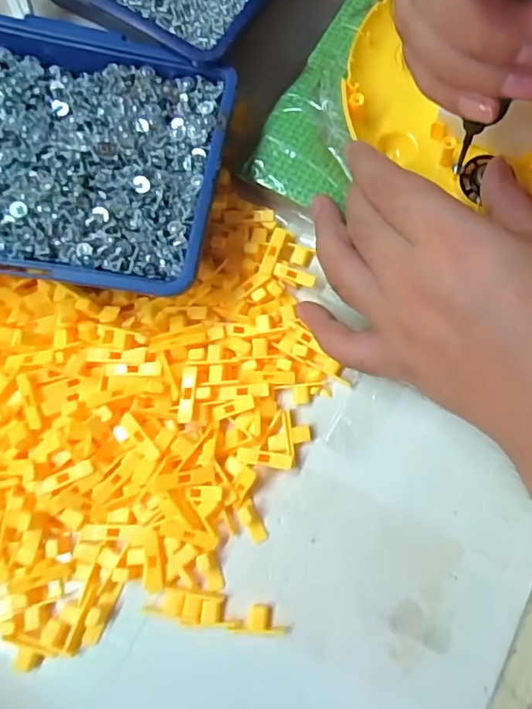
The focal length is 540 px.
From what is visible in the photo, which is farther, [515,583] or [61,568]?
[61,568]

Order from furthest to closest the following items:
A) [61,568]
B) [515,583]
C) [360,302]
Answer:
1. [61,568]
2. [515,583]
3. [360,302]

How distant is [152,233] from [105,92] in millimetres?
78

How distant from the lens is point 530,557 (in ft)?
0.812

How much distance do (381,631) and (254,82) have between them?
0.941 feet

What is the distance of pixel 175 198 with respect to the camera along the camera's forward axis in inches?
10.37

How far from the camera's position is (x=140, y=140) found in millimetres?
266

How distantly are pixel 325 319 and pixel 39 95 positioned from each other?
0.179 metres

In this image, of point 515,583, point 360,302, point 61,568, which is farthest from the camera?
point 61,568

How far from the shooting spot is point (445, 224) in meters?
0.184

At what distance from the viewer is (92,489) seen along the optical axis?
0.281m

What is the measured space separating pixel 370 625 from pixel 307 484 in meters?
0.065

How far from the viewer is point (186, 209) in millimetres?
261

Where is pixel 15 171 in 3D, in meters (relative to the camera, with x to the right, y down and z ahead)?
(-0.111, -0.090, 0.274)

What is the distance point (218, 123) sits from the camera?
25.5cm

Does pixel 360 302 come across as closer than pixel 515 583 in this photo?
Yes

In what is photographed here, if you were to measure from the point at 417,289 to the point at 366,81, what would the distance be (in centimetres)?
13.8

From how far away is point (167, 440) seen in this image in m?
0.271

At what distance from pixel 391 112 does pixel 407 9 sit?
0.127 m

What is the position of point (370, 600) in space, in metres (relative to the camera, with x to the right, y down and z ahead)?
(0.051, 0.105, 0.260)

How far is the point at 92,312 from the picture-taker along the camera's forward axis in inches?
10.94

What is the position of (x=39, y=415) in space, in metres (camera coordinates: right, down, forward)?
(-0.095, 0.021, 0.283)

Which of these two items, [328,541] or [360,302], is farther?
[328,541]
